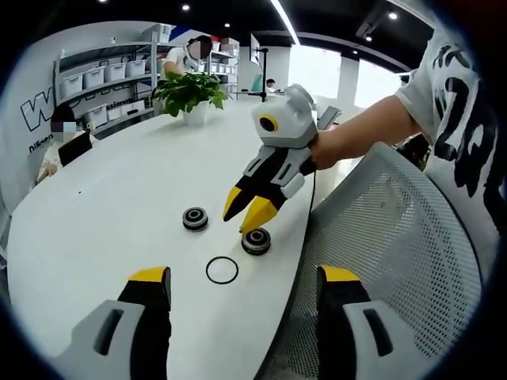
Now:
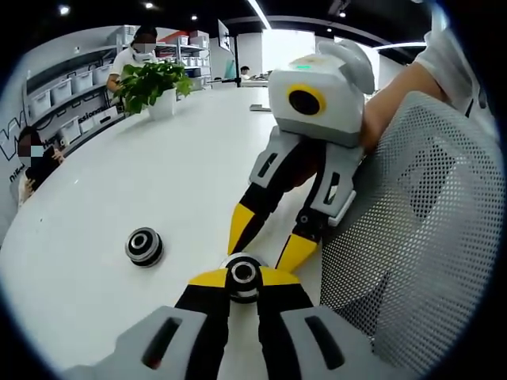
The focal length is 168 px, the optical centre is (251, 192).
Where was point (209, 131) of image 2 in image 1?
[238, 146]
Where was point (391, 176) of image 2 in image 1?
[354, 195]
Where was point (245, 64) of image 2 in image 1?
[271, 77]
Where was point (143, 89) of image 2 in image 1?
[182, 97]
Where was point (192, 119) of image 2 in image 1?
[223, 131]
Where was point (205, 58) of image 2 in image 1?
[233, 67]
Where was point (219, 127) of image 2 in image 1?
[246, 143]
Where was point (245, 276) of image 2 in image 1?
[259, 238]
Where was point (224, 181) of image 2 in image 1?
hidden
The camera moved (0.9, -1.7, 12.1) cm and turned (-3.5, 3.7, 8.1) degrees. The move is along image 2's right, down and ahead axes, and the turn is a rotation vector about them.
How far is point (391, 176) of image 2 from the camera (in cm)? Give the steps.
Match in image 1: (354, 195)
Lens distortion: too large to triangulate
Estimated depth ≈ 12.2 cm
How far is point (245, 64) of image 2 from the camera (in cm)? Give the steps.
Match in image 1: (271, 77)
Lens distortion: too large to triangulate
Estimated depth ≈ 407.5 cm
